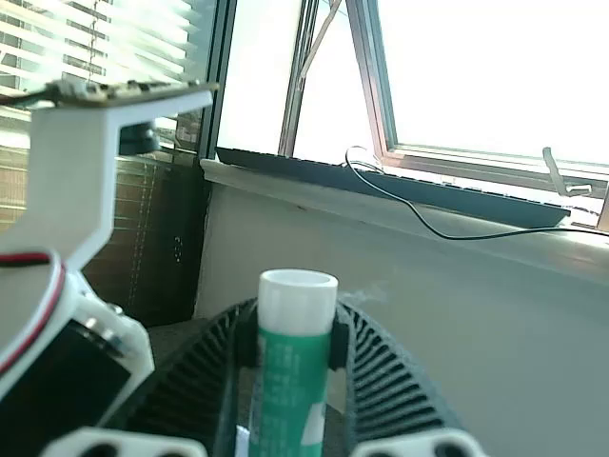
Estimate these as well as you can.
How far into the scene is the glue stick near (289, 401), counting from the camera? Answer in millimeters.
About 115 mm
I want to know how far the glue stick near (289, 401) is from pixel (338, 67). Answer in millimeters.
About 832 mm
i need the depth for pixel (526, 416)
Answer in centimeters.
About 38.7 cm
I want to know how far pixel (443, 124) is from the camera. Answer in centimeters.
About 89.1 cm
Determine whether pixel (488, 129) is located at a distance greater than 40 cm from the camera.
Yep
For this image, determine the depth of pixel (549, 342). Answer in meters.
About 0.374 m
